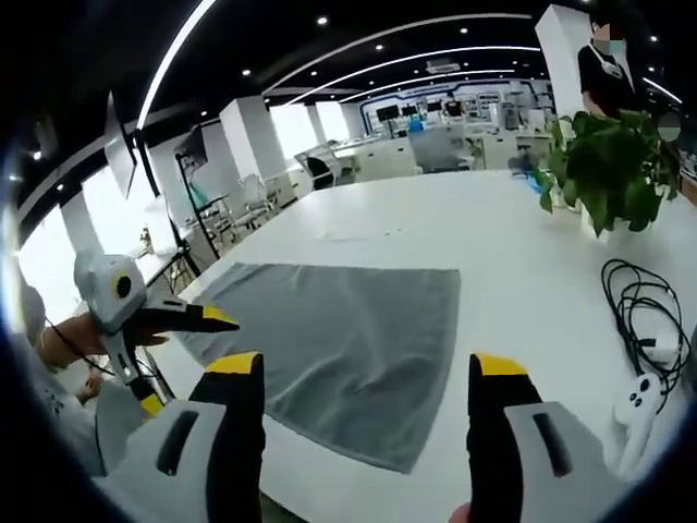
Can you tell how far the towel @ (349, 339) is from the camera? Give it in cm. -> 33.5
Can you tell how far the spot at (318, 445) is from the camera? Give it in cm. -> 19.8
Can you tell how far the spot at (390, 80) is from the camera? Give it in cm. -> 527.1
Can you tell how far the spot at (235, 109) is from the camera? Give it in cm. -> 341.1
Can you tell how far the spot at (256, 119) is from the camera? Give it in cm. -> 378.4
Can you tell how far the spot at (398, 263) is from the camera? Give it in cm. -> 47.4
